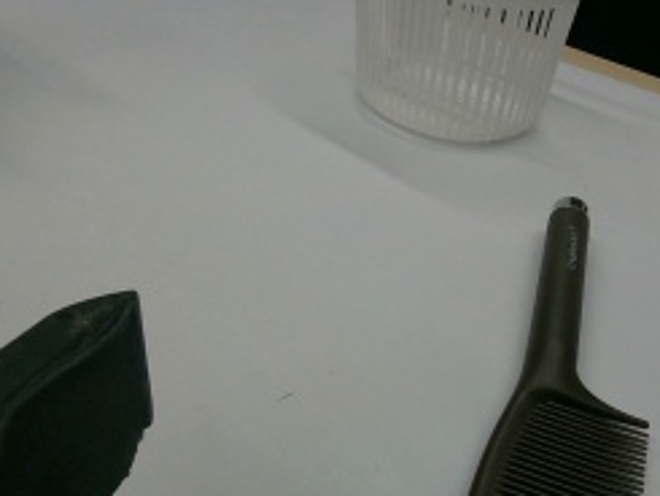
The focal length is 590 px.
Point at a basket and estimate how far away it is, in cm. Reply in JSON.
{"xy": [464, 36], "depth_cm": 30.7}
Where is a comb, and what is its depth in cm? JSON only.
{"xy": [545, 427], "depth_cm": 19.0}
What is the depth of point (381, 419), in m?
0.202
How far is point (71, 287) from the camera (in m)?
0.239
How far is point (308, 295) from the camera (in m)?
0.246
